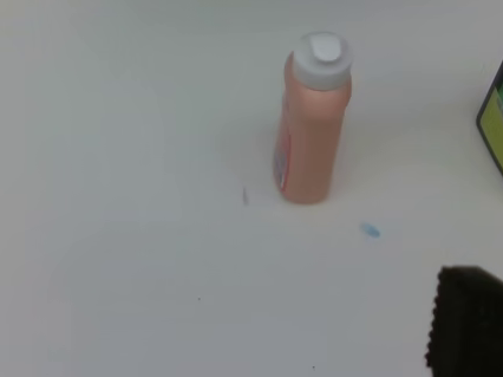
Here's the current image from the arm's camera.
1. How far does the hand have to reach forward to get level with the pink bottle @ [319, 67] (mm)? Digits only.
222
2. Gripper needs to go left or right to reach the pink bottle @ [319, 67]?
right
